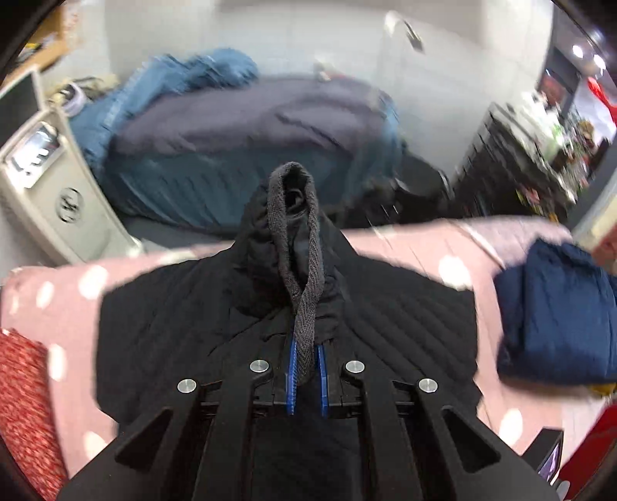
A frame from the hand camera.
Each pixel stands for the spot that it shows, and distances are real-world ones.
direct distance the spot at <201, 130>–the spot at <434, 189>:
928 millimeters
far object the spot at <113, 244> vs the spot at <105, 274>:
The spot at <113, 244>
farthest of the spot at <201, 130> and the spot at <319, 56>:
The spot at <319, 56>
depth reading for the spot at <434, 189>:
864 millimeters
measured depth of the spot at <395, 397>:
65 millimeters
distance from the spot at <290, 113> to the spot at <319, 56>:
644 millimeters
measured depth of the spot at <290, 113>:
601 millimeters
